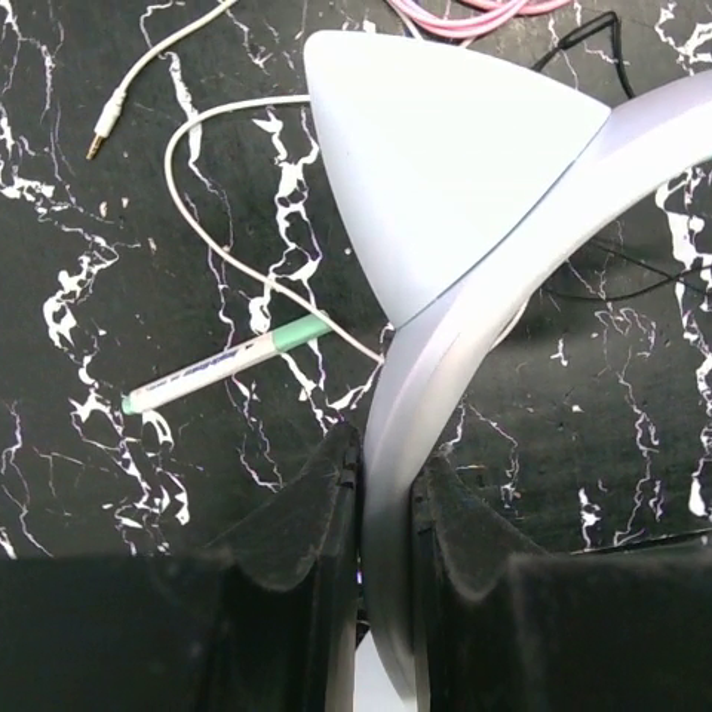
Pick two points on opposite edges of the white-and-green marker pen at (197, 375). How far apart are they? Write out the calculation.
Actual size ≈ 12.1 cm
Endpoints: (121, 408), (323, 321)
Size in the image = √((323 - 121)² + (408 - 321)²) = 220 px
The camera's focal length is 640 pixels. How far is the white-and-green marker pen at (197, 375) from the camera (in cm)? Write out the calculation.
Distance = focal length · actual size / size in the image = 640 · 12.1 / 220 = 35.2 cm
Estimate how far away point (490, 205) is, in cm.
9.8
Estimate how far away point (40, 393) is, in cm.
35.1
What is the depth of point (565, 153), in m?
0.10
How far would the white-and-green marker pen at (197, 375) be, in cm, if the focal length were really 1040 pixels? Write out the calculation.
Distance = focal length · actual size / size in the image = 1040 · 12.1 / 220 = 57.2 cm
